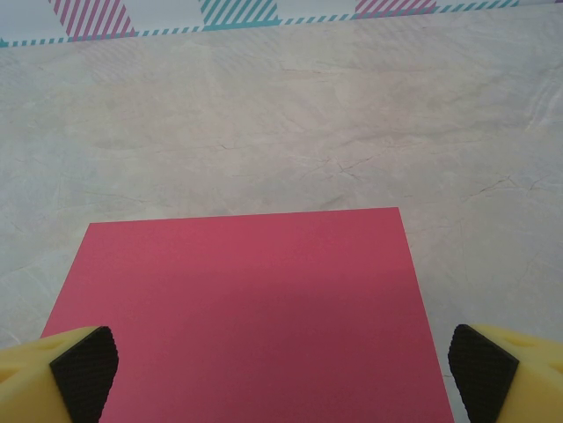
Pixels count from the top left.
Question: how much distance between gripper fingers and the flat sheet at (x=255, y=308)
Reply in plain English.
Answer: It's 7.9 cm.

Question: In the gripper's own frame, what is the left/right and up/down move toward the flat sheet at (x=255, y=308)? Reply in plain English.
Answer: You'd move 1.3 cm to the left and 4.5 cm down.

